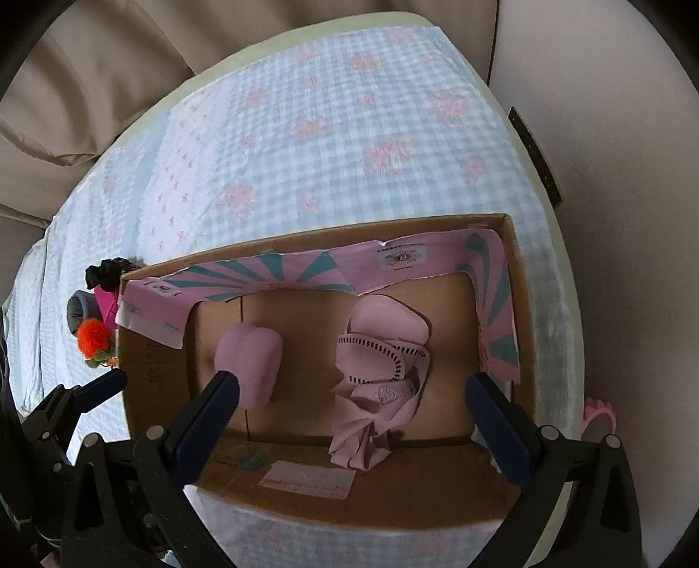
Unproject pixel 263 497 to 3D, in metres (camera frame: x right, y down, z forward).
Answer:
(-0.057, 0.129, 0.128)

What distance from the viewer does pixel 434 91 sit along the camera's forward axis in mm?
242

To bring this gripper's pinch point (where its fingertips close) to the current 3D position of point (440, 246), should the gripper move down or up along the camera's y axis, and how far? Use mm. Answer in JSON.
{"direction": "up", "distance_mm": 63}

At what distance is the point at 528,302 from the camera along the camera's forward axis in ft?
0.339

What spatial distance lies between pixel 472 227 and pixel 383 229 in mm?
45

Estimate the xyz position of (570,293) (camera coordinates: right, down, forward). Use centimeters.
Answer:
(18.6, 0.0, 17.4)

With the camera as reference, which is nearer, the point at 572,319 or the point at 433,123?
the point at 572,319

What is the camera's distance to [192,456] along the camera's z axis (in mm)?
62

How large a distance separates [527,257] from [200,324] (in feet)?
1.053

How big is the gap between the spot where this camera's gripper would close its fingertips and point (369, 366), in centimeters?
6.0

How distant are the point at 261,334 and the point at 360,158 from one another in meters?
0.190

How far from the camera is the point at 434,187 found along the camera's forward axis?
0.720 feet

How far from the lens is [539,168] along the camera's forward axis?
1.292ft

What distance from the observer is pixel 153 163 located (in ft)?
1.153

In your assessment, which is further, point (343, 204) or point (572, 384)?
point (343, 204)

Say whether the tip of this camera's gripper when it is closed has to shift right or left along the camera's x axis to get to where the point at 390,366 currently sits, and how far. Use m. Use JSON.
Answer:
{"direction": "right", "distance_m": 0.025}

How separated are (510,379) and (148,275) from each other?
0.263 meters

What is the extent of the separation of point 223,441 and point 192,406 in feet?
0.609

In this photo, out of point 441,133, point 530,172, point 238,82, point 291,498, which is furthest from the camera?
point 238,82

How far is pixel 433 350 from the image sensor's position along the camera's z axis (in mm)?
197

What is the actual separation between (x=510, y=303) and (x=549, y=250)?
0.382 ft

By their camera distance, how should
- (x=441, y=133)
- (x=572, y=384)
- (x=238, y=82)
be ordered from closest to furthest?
(x=572, y=384) → (x=441, y=133) → (x=238, y=82)

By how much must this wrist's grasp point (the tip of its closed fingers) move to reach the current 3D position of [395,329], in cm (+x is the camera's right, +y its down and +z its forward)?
(3.1, -1.0, 7.1)

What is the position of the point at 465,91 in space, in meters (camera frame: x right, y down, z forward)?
(0.135, -0.242, 0.234)

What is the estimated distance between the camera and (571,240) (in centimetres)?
35.1

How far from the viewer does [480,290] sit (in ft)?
0.566

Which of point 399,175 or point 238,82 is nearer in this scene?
point 399,175
